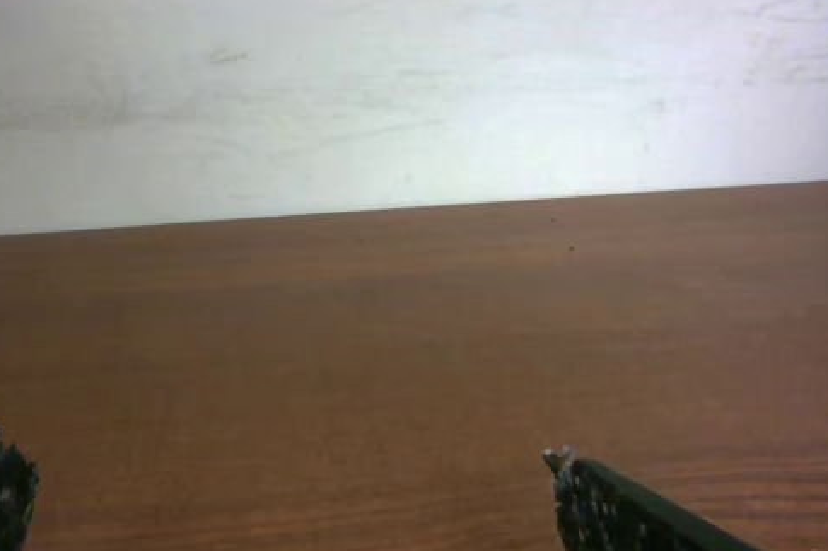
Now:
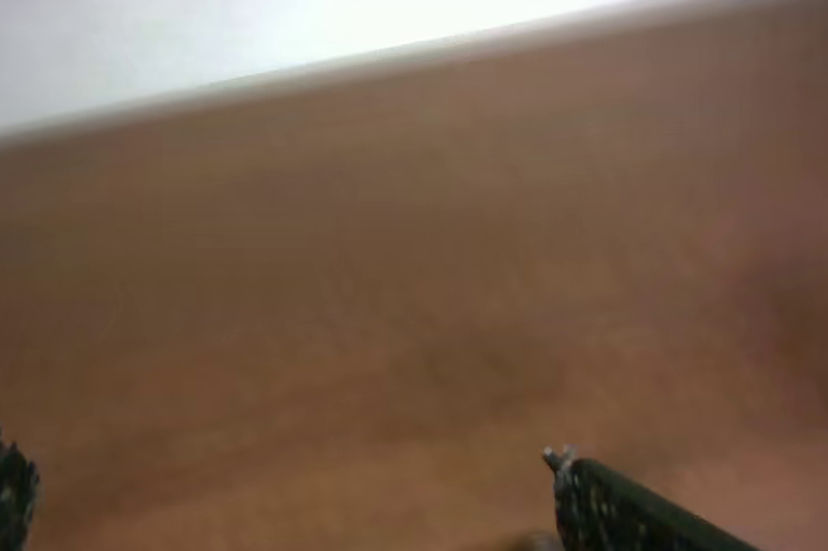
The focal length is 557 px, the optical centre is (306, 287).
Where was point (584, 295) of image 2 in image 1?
[693, 432]
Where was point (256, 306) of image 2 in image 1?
[341, 396]
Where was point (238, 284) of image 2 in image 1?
[324, 374]
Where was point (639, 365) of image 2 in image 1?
[765, 515]
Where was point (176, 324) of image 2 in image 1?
[260, 403]
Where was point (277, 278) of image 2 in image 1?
[363, 374]
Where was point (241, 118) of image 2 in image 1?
[341, 234]
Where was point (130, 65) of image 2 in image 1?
[249, 179]
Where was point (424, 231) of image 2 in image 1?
[516, 349]
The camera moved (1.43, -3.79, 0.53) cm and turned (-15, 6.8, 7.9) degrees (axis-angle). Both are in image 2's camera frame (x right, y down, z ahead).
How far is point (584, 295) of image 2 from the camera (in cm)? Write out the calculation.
Same point in image 1: (693, 432)
Lens distortion: small
Corrected for the turn = (693, 432) rotated by (15, -6.8, -7.9) degrees = (601, 234)
Disparity in y = 234 − 295 = -61 px
Pixels from centre = 234 − 287 = -53 px
Depth = (focal length × move down − pixels from centre × move ahead) / disparity = (557 × (-3.79) − (-53) × 0.53) / (-61) = (-2111.03 − (-28.09)) / (-61) = -2082.94 / (-61) = 34.1 cm
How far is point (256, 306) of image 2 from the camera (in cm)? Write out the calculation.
Same point in image 1: (341, 396)
Lens distortion: small
Corrected for the turn = (341, 396) rotated by (15, -6.8, -7.9) degrees = (279, 248)
Disparity in y = 248 − 306 = -58 px
Pixels from centre = 248 − 287 = -39 px
Depth = (focal length × move down − pixels from centre × move ahead) / disparity = (557 × (-3.79) − (-39) × 0.53) / (-58) = (-2111.03 − (-20.67)) / (-58) = -2090.36 / (-58) = 36.0 cm
